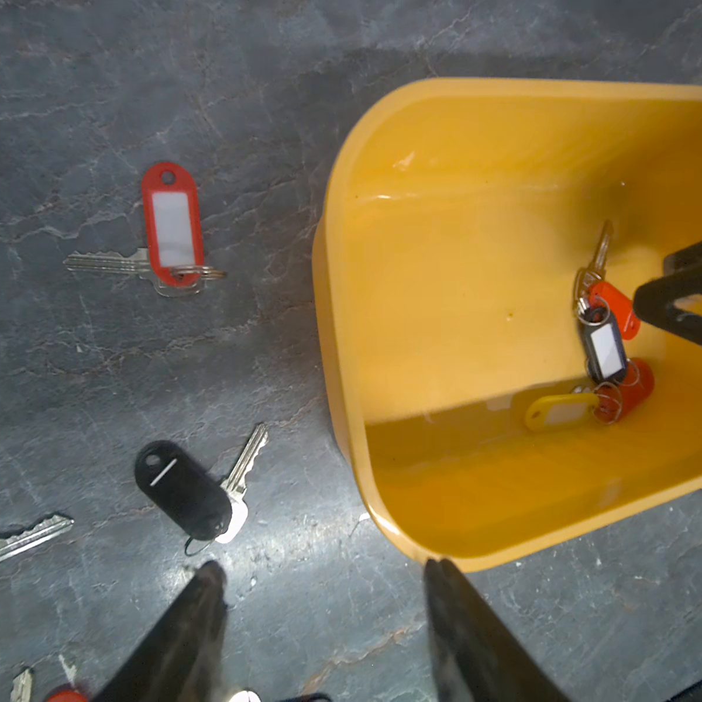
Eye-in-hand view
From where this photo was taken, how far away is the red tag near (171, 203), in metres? Its depth is about 0.168 m.
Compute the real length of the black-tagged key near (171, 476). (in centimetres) I'd guess 5.0 cm.
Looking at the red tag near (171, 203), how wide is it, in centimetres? About 2.2 cm, judging by the image.
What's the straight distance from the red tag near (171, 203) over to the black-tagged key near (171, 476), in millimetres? Just about 110 mm.
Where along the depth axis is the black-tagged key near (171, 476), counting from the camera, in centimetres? Close to 17.2 cm.
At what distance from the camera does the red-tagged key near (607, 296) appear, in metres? It's roughly 0.234 m from the lens.
